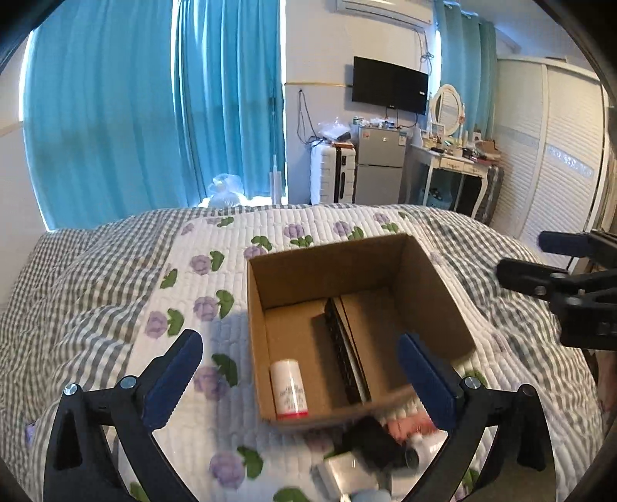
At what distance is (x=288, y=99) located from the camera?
5.074 ft

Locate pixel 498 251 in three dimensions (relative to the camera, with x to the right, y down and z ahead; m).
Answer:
(0.398, -0.023, 0.360)

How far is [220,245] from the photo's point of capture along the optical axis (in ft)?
1.430

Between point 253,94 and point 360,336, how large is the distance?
1902mm

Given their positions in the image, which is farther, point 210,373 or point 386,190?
point 386,190

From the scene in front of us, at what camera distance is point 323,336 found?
0.996 ft

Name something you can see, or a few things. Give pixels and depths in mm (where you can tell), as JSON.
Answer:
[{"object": "cardboard box", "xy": [436, 305], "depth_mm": 250}, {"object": "blue curtains", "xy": [154, 116]}, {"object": "red-capped bottle", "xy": [289, 388]}, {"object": "remote", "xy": [345, 348], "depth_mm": 275}]

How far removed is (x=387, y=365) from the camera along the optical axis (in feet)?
0.869

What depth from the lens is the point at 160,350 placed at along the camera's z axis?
9.78 inches

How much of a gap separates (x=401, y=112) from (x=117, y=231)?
2.096m

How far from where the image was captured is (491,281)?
1.031 feet

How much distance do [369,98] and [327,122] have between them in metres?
0.413

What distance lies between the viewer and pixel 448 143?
1577mm

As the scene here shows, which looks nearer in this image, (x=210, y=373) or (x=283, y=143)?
(x=210, y=373)

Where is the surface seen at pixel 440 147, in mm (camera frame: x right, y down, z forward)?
(1161, -964, 1574)

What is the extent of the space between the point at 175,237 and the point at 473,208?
2316 mm

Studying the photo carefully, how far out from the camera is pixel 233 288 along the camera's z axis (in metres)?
0.363

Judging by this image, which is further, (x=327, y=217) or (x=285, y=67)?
(x=285, y=67)
